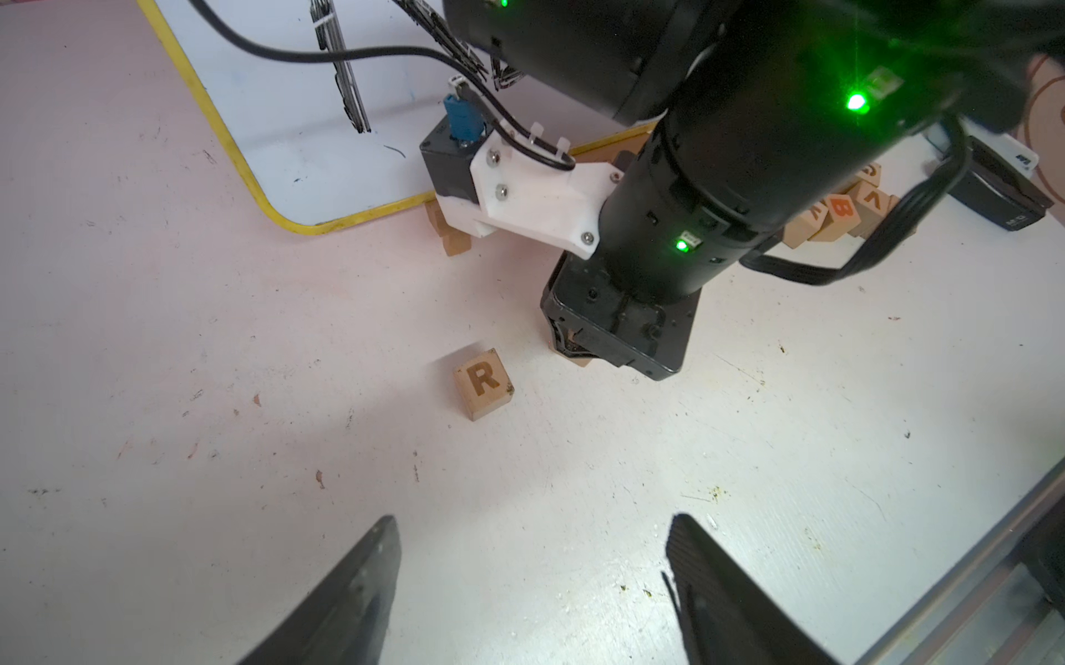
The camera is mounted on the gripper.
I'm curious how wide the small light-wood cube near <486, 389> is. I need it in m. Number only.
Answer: 0.030
